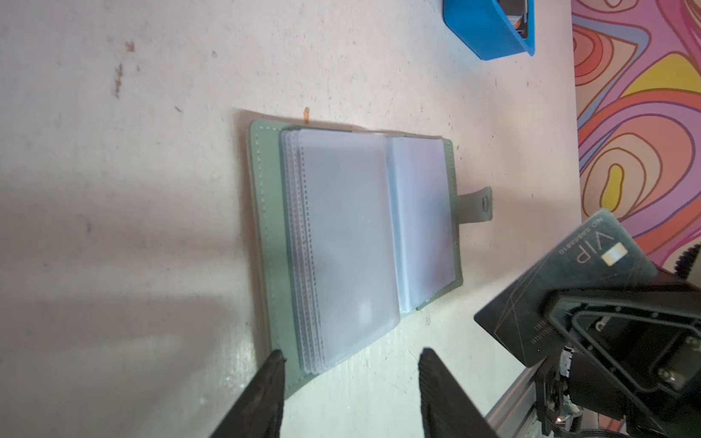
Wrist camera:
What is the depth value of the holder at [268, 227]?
0.113 metres

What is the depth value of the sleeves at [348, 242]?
0.135 metres

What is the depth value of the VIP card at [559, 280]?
0.156 metres

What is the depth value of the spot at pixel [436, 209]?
0.191 metres

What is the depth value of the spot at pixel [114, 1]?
0.085 metres

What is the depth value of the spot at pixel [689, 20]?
0.500 metres

